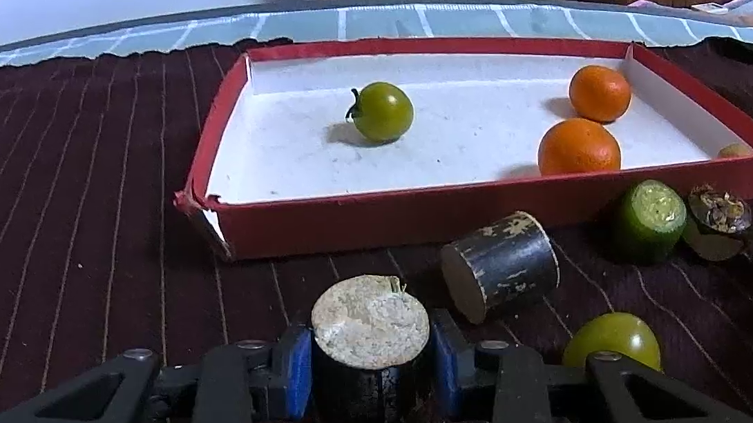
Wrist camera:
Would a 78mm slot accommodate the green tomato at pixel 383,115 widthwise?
Yes
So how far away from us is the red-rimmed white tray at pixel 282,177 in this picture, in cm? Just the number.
27.2
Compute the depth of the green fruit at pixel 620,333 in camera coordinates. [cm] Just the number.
14.3
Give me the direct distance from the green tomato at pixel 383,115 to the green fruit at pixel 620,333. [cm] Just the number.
18.6
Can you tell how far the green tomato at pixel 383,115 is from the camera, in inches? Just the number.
11.4
